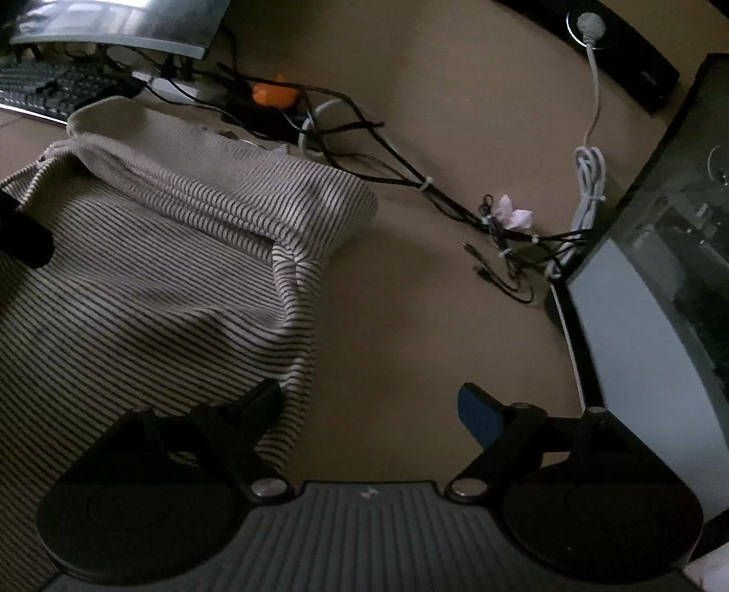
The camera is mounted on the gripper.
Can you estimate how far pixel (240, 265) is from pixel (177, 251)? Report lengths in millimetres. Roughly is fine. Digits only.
42
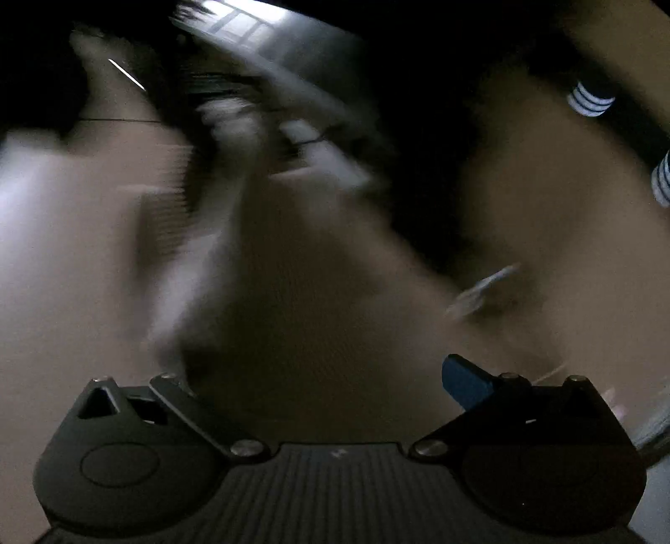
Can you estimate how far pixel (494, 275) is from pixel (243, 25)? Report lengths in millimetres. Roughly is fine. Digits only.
504
